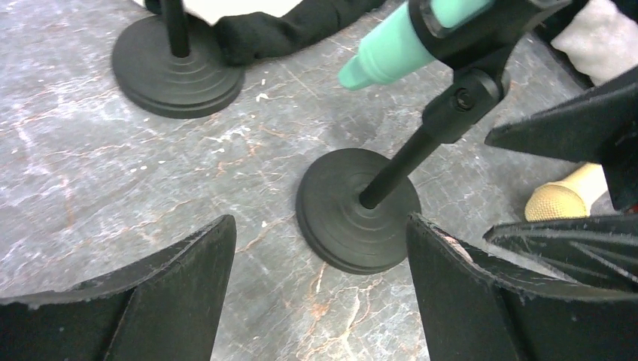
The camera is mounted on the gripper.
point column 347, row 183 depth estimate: 27 centimeters
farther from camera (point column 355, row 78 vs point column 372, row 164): point column 372, row 164
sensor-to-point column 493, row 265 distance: 9 centimeters
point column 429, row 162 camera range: 33 centimeters
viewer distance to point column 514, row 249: 18 centimeters
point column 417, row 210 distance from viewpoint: 28 centimeters
